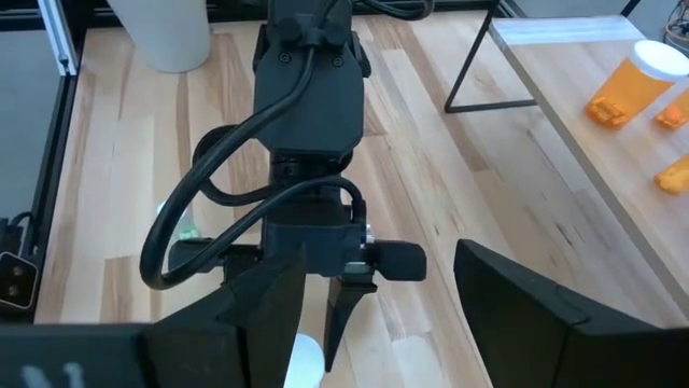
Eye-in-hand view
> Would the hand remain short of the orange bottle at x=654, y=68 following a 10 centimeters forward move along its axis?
Yes.
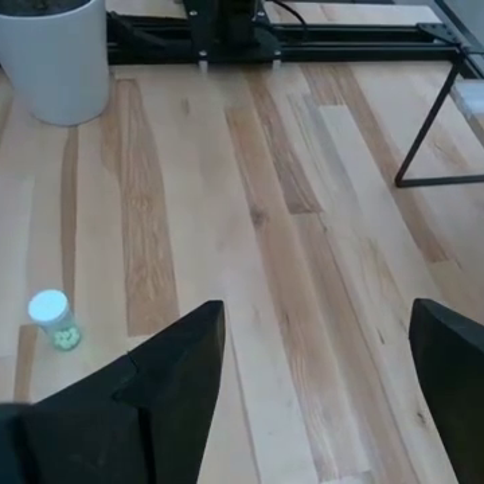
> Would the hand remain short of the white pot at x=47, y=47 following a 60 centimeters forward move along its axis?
No.
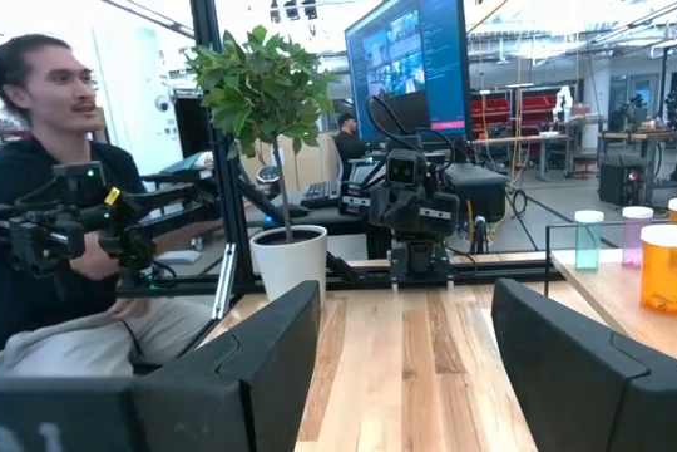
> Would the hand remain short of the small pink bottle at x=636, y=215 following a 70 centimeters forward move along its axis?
No.
